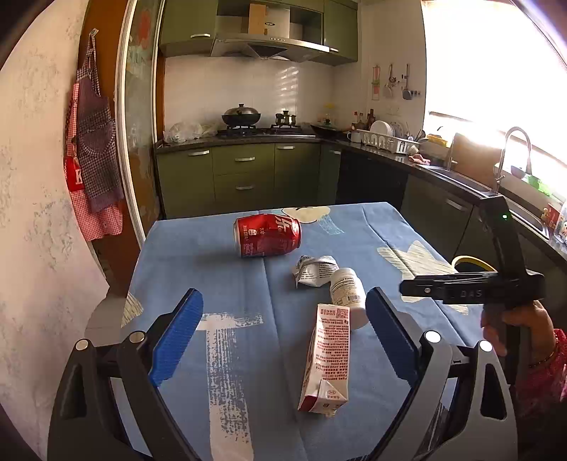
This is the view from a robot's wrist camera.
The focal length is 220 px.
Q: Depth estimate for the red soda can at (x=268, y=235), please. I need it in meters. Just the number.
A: 0.353
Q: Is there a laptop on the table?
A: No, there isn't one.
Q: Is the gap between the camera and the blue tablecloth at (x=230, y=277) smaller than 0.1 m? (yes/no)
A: No
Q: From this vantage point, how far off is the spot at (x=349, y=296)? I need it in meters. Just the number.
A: 0.250
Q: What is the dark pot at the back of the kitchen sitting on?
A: The dark pot is on the stove.
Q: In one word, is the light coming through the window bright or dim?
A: Bright
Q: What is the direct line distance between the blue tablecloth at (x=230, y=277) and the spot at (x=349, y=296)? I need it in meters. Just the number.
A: 0.186
